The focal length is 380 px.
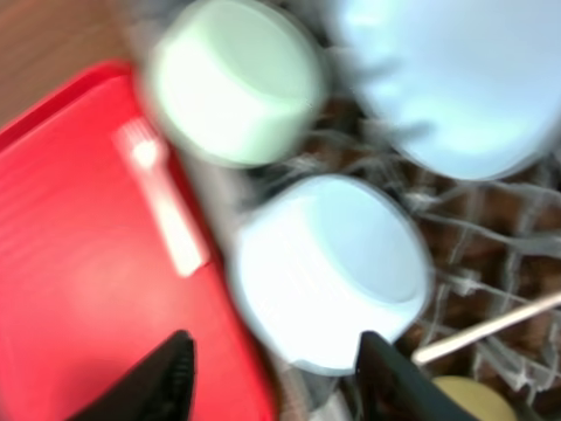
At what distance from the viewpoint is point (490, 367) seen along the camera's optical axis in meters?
0.279

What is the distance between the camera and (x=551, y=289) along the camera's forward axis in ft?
0.889

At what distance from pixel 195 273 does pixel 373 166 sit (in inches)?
7.46

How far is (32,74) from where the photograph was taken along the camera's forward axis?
1.487ft

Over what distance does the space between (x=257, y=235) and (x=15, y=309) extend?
35.1 centimetres

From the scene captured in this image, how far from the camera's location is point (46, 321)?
0.405m

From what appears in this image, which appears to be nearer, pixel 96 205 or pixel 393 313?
pixel 393 313

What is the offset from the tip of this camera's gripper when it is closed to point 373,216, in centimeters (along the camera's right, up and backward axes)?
(5.8, 3.1, -13.9)

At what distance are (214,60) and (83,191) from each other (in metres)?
0.258

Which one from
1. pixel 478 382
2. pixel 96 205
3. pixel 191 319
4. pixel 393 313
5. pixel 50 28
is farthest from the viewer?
pixel 50 28

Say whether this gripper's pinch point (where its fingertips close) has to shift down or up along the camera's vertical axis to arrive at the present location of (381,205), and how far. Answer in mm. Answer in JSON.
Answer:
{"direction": "up", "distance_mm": 38}

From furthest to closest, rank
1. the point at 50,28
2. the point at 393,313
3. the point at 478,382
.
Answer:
the point at 50,28 → the point at 478,382 → the point at 393,313

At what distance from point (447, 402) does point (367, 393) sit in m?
0.027

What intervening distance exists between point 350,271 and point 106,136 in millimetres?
324

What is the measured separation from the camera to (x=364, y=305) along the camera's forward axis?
201 millimetres

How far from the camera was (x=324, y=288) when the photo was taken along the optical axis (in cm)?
20.5

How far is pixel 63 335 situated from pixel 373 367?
415 millimetres

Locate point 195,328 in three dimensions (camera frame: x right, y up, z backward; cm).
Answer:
(-7.9, -11.0, -35.4)

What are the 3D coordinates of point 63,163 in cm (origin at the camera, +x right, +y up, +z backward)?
(-24.4, 5.3, -42.1)

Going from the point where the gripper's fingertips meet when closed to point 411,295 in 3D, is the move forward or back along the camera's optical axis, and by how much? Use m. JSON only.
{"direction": "forward", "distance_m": 0.121}

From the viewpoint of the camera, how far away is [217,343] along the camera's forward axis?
13.64 inches

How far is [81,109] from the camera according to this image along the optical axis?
42.1 cm

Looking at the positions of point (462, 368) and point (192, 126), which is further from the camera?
point (462, 368)

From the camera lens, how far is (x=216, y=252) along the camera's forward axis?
0.352 meters

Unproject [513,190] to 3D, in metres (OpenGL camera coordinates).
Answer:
(0.173, 0.015, -0.281)

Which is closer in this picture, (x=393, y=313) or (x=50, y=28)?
(x=393, y=313)

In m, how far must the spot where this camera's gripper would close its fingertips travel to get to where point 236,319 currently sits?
0.259
